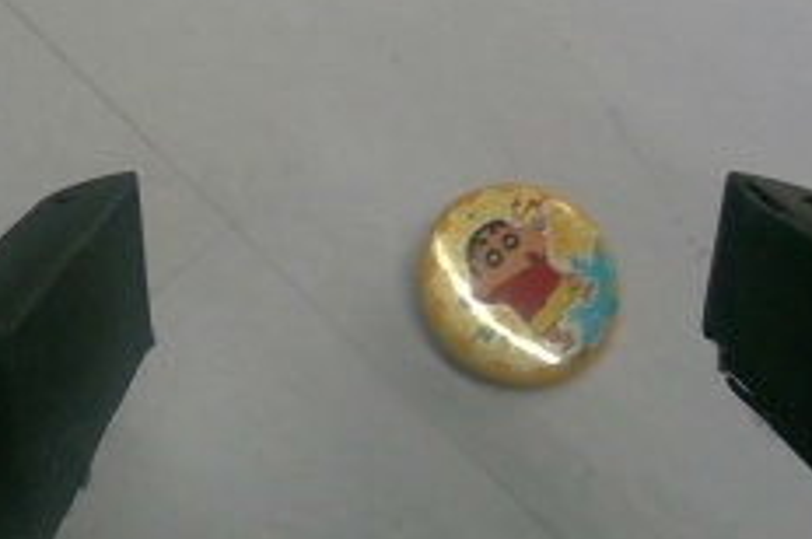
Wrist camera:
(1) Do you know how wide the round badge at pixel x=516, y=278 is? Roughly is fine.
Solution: 4 cm
